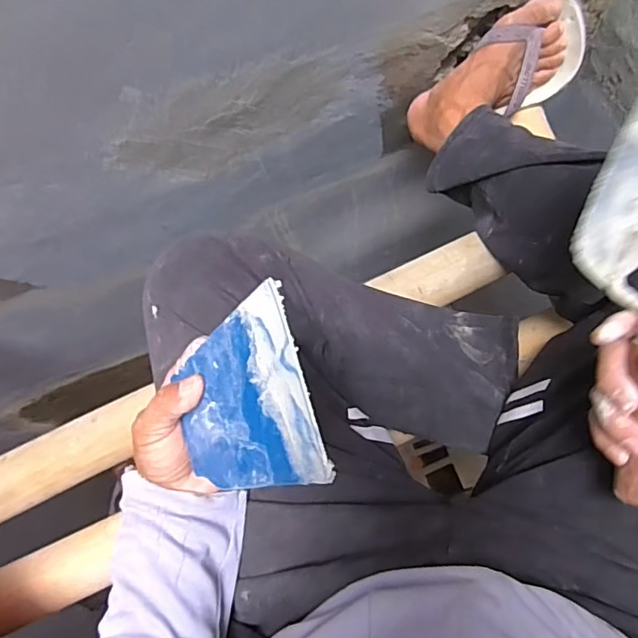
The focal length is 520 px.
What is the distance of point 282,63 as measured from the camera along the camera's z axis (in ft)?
1.85

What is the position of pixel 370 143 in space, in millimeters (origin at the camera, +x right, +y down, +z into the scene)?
(85, -259, 792)

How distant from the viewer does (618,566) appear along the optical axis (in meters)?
0.35

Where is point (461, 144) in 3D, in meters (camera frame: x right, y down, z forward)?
(0.164, -0.195, 0.577)

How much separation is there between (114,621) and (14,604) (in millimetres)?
210

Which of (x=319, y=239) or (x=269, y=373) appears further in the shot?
(x=319, y=239)

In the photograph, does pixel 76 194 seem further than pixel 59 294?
No

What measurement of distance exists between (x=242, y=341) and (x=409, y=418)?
0.23 meters

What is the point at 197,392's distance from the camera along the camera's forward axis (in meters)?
0.35

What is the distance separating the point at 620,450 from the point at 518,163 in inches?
12.33

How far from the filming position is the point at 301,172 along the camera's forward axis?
803mm

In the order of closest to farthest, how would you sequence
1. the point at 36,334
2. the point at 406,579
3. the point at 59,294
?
the point at 406,579 < the point at 59,294 < the point at 36,334

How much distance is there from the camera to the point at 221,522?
0.41 meters

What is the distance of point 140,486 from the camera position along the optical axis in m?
0.40

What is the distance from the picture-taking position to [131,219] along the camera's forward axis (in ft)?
2.49

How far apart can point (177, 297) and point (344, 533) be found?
0.23m

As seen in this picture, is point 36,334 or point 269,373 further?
point 36,334

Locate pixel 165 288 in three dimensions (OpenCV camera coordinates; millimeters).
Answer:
(-111, -22, 436)

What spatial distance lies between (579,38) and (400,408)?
18.72 inches

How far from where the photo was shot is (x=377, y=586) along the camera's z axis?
0.35 m

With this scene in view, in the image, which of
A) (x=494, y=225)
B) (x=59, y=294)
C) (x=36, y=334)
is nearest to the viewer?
(x=494, y=225)

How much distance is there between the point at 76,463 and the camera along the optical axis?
22.65 inches

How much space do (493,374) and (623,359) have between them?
23.4 centimetres
